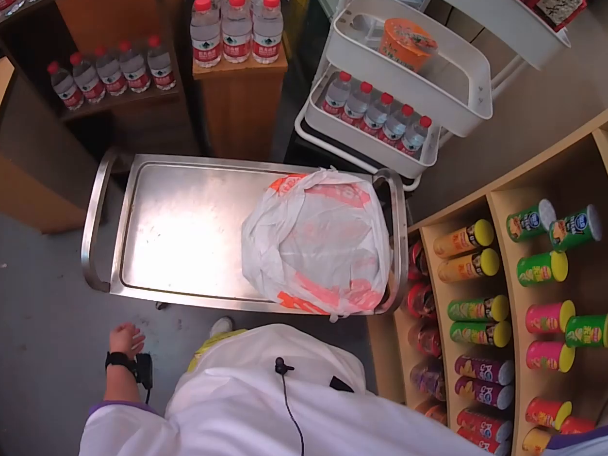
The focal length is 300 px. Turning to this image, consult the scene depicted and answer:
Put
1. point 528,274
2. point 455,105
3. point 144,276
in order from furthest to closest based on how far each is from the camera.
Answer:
point 144,276 → point 455,105 → point 528,274

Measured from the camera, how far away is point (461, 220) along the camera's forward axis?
753 millimetres

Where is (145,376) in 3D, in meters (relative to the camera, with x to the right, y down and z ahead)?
(-0.287, 0.277, 0.441)

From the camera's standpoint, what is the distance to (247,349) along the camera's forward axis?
42.5cm

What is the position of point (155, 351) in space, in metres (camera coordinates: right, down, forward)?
(-0.671, 0.568, 1.152)

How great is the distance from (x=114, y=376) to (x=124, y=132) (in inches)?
42.37

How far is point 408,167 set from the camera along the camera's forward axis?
82.6 cm

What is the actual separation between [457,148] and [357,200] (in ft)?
2.12

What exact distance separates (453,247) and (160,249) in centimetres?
78.2

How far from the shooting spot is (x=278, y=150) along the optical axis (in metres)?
1.01

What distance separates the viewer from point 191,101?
0.74m

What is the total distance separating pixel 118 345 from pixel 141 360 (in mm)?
59

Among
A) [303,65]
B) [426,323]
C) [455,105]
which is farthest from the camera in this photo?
[426,323]

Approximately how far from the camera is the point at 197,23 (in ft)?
1.49

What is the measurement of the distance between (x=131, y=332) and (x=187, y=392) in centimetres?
27.6

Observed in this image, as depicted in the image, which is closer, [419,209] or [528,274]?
[528,274]

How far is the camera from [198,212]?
0.73m

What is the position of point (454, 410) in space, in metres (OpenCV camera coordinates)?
(0.485, 0.571, 0.720)

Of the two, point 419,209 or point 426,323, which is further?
point 419,209

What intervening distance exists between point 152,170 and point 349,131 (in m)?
0.56

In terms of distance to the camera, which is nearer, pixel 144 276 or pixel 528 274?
pixel 528 274

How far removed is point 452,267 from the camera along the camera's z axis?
0.76 metres

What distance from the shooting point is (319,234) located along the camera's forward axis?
770mm
